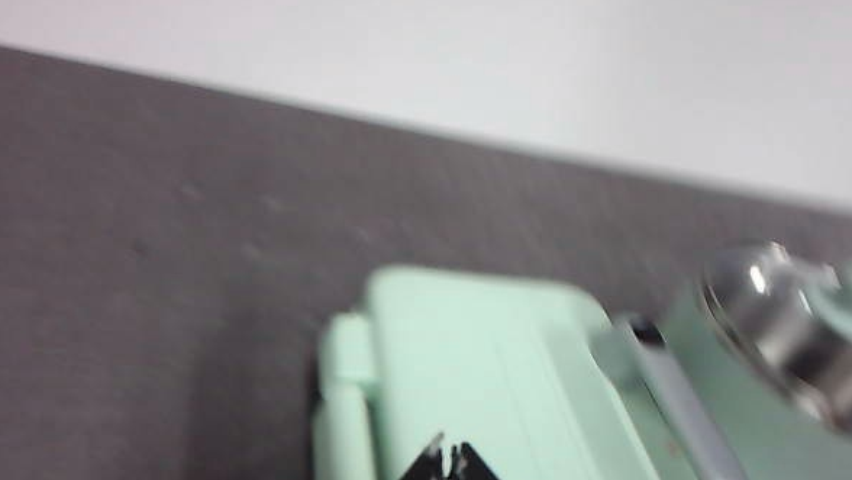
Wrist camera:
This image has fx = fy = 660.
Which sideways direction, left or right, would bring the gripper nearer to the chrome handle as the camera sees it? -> right
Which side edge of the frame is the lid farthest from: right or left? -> left
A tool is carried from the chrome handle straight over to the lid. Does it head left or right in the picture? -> right
